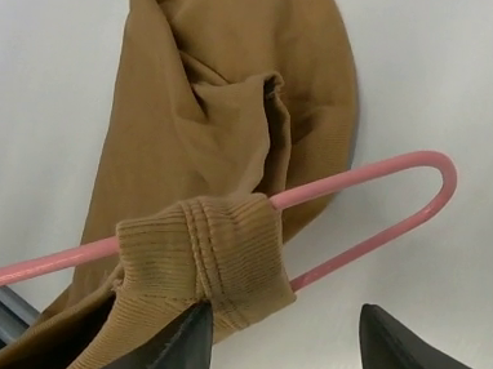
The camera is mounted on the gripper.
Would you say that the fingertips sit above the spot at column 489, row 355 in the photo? Yes.
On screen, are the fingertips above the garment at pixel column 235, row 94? No.
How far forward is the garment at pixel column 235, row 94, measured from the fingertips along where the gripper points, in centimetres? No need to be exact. The garment at pixel column 235, row 94: 22 centimetres.
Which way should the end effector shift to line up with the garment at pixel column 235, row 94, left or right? Left, as far as I can tell.
